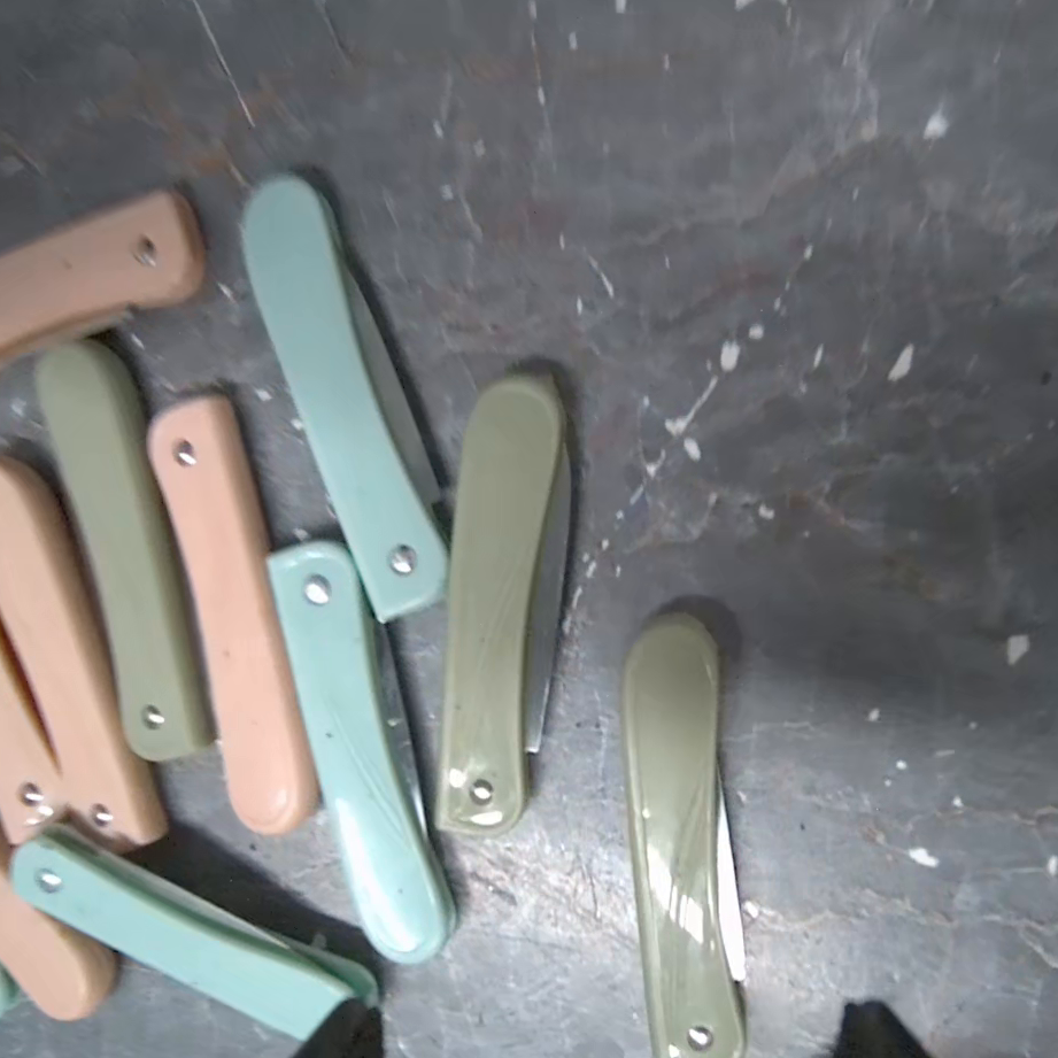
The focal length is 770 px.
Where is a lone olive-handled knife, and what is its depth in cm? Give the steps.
Pixel: (676, 848)
Opposite edges: (630, 852), (730, 844)
Size in pixels = √((730 − 630)² + (852 − 844)²) = 100 px
True size ≈ 2.4 cm
Distance from the camera = focal length × true size ÷ size in pixels = 770 × 2.4 ÷ 100 = 18.5 cm
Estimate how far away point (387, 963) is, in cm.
19.8
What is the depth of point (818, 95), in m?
0.166
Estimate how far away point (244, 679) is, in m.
0.191
